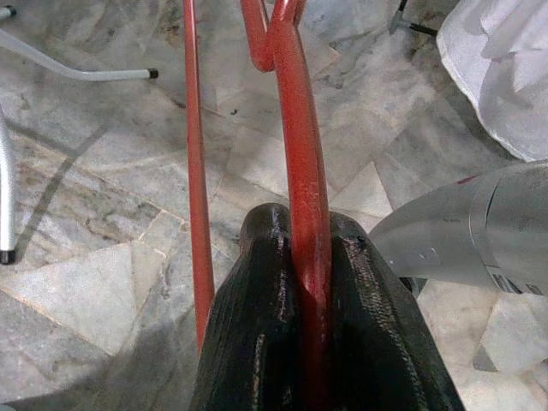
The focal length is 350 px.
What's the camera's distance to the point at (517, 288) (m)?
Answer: 0.25 m
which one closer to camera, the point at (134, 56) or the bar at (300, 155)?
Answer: the bar at (300, 155)
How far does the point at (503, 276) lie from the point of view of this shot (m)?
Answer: 0.25 m
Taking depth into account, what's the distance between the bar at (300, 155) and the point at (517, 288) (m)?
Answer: 0.26 m
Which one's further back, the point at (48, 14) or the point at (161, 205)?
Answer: the point at (48, 14)
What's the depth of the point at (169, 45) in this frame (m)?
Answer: 1.04 m
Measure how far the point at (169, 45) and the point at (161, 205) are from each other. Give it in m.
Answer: 0.52 m
